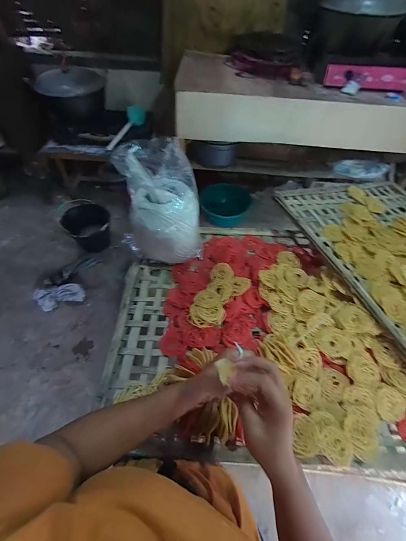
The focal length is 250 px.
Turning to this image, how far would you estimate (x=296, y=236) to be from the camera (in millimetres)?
785

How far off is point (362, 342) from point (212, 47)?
7.567 ft

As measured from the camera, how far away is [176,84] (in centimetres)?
152.7

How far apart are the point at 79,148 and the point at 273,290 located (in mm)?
1956

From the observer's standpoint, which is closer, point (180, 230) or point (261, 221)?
point (180, 230)

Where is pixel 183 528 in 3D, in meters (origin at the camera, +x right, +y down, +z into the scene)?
(-0.020, 0.264, 0.252)

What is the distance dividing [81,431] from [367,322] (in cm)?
59.9

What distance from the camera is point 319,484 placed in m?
1.123

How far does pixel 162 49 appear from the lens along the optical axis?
5.914 ft

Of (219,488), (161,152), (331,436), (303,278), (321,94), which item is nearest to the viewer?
(219,488)

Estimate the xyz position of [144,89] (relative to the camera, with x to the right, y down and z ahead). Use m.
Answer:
(-0.451, -1.384, 1.882)

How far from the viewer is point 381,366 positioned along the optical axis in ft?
1.817

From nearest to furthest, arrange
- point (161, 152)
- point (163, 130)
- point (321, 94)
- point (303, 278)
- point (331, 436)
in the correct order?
1. point (331, 436)
2. point (161, 152)
3. point (303, 278)
4. point (321, 94)
5. point (163, 130)

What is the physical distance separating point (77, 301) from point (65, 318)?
0.152 metres

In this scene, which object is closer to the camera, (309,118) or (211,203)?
(309,118)

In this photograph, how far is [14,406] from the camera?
1335 millimetres

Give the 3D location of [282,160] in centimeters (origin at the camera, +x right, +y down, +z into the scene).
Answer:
(65.6, -90.7, 202.3)

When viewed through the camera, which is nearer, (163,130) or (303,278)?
(303,278)

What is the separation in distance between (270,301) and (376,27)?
182.0 cm

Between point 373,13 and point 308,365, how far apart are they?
1.930 m

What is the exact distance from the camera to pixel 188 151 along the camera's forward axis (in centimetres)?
172.7

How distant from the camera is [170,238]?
0.595 m

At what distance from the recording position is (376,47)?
4.799 ft
